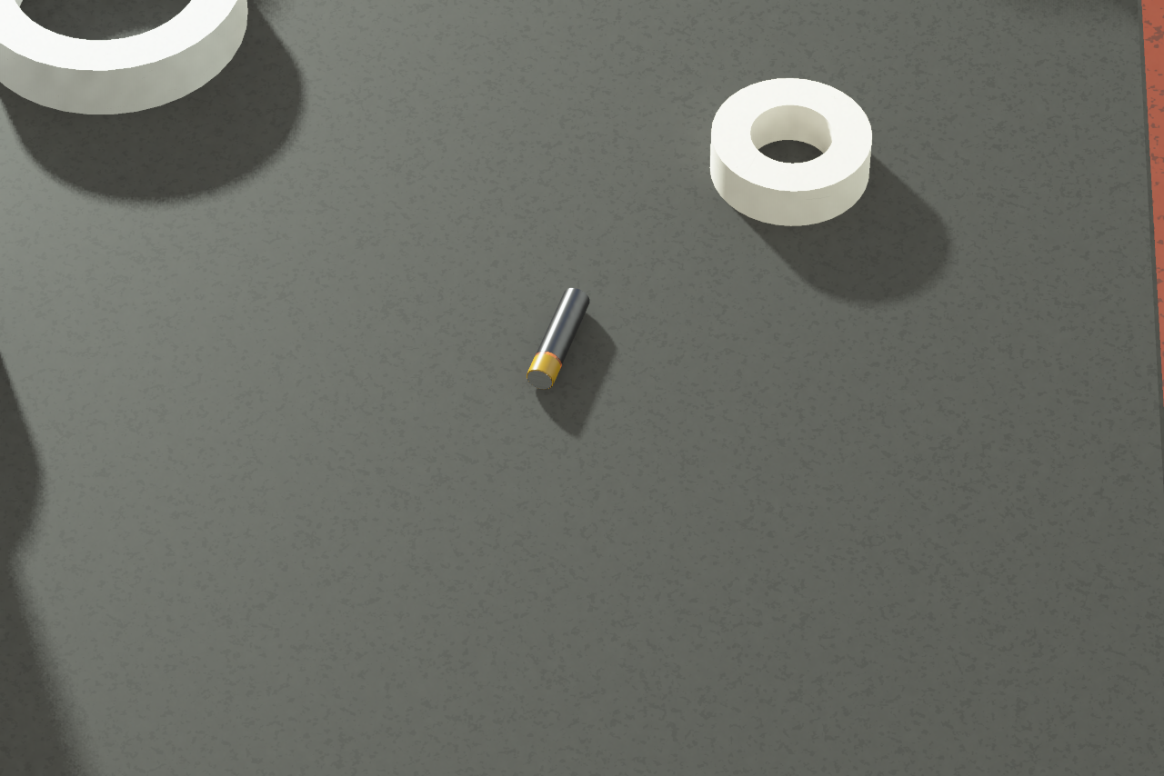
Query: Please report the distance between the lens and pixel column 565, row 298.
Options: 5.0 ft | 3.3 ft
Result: 5.0 ft
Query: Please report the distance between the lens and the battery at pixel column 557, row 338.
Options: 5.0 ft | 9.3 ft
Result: 5.0 ft
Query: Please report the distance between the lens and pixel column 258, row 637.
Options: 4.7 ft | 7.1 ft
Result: 4.7 ft
